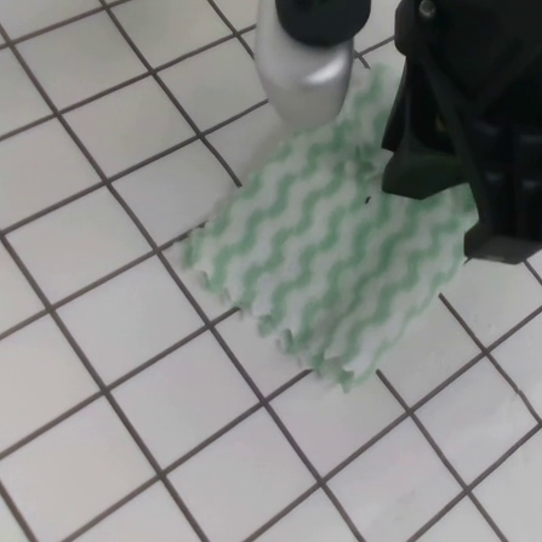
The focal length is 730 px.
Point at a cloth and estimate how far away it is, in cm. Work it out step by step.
Pixel: (334, 262)
Edges: (275, 153), (428, 304)
Size in the image = √((428 − 275)² + (304 − 153)²) = 215 px
Physical size ≈ 10.1 cm
Distance = focal length × physical size ÷ size in the image = 730 × 10.1 ÷ 215 = 34.3 cm
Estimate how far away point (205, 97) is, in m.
0.35
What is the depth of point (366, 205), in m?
0.34
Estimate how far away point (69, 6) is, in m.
0.35
